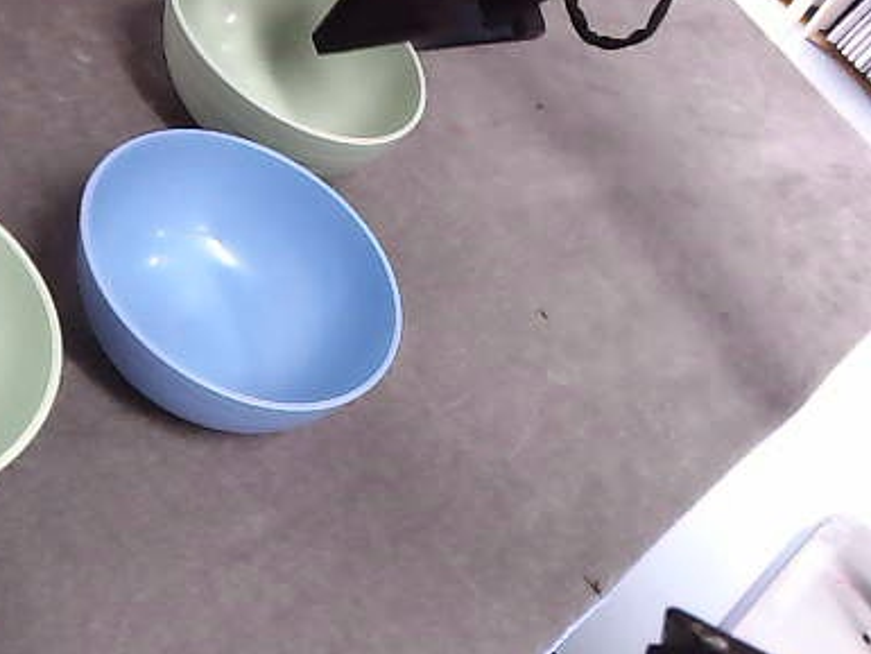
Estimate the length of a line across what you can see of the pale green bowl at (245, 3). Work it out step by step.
True span ≈ 13.3 cm
Opposite edges: (165, 2), (421, 106)
Span in the image = √((421 - 165)² + (106 - 2)²) = 276 px
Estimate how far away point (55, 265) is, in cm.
43.4
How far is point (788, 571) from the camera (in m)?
0.573
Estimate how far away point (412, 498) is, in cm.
45.5
